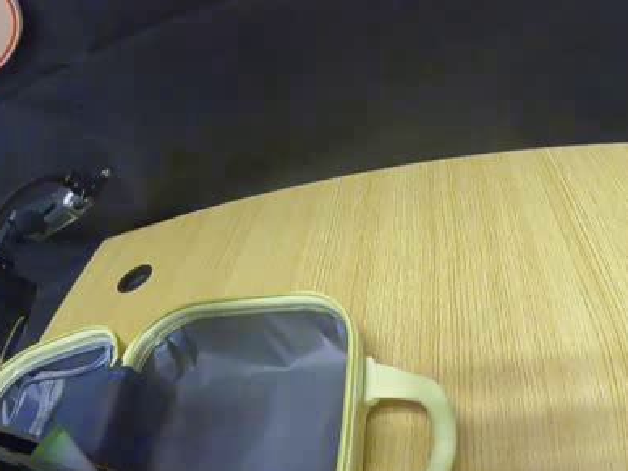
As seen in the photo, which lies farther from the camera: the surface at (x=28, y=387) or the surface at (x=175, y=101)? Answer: The surface at (x=175, y=101) is further.
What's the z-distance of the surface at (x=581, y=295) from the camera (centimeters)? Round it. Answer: The depth is 40 centimetres.
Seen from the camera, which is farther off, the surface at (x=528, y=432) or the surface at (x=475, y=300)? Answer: The surface at (x=475, y=300) is the farther one.
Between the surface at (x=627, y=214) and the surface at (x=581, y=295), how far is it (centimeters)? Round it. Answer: Close to 14 centimetres.
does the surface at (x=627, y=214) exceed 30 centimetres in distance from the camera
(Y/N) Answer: Y
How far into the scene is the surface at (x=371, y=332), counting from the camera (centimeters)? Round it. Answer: It's 45 centimetres away.
